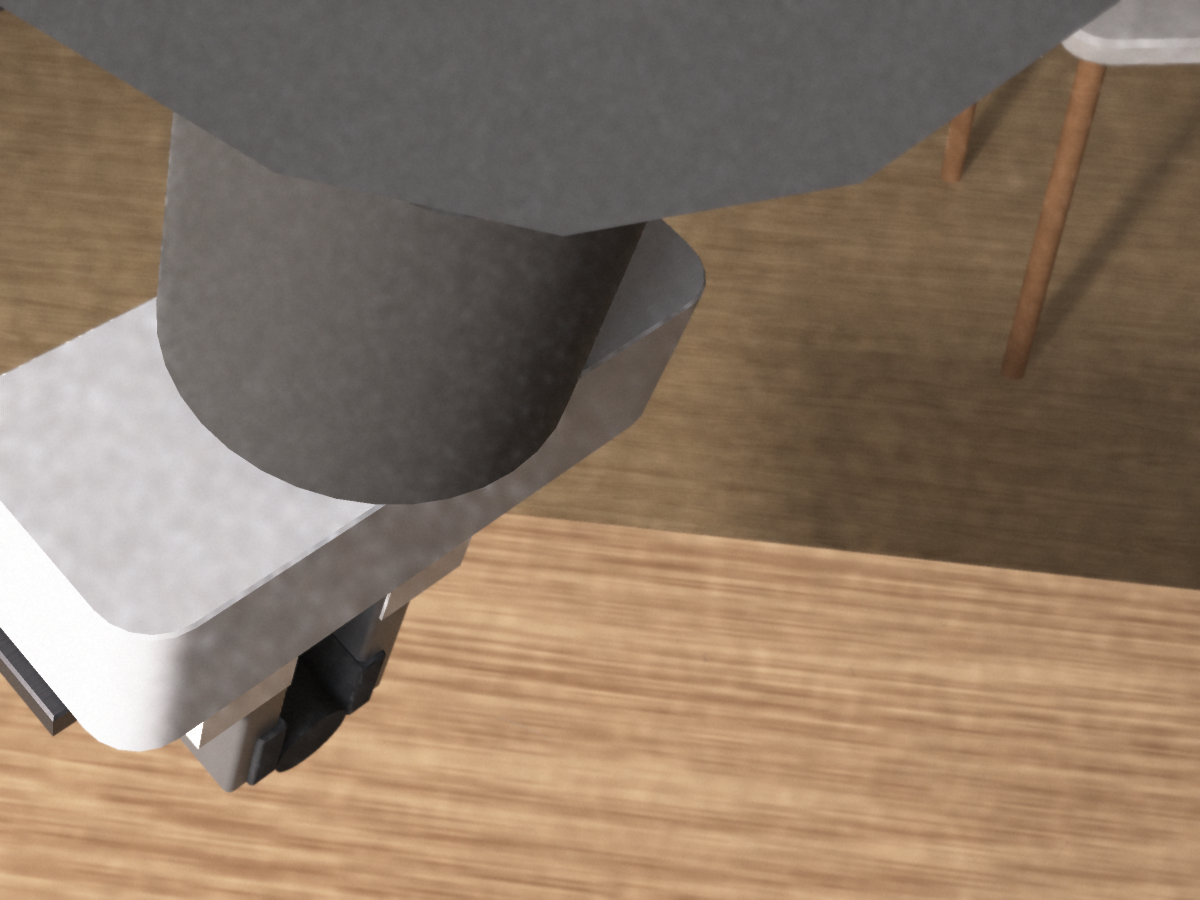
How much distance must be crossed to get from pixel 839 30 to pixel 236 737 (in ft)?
0.747

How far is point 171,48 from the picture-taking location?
0.408 ft

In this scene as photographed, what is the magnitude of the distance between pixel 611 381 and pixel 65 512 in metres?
0.088

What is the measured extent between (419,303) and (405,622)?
551 mm

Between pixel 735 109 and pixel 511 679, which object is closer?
pixel 735 109

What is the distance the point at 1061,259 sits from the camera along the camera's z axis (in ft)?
6.877

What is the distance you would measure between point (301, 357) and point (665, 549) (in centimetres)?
56.5

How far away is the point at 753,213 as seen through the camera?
2155 millimetres

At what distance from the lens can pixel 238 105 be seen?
0.414 feet

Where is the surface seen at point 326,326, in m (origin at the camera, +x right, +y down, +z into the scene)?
(-0.032, -0.014, 0.192)

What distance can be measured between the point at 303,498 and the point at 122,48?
0.339 ft

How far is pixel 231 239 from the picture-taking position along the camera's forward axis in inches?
7.50

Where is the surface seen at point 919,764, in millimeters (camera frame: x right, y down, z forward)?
(131, 129, 678)

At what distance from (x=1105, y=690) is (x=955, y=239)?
58.47 inches

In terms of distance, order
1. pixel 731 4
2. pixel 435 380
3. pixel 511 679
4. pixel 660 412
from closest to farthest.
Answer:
pixel 731 4 → pixel 435 380 → pixel 511 679 → pixel 660 412

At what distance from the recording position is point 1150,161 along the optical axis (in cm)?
224.1

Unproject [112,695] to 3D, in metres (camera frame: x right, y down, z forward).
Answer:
(-0.065, 0.033, 0.219)

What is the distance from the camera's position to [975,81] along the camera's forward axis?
0.345ft

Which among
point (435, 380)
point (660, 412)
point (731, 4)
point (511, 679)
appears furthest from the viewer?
point (660, 412)

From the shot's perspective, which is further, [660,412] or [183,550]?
[660,412]

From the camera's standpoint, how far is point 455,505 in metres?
0.249

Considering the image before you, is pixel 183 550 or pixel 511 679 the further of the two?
pixel 511 679

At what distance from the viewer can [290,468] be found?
217 mm
